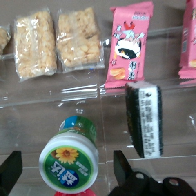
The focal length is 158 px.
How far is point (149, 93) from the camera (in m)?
0.148
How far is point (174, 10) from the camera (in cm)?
25.9
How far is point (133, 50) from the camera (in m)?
0.216
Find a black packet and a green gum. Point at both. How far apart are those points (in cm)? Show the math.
Black packet: pixel (144, 118), depth ≈ 15.3 cm
Green gum: pixel (69, 160), depth ≈ 13.8 cm
Difference across the image ≈ 8.0 cm
Depth difference = 15.3 − 13.8 = 1.5 cm
Total distance = √(difference across the image² + depth difference²) = √(8.0² + 1.5²) = 8.1 cm
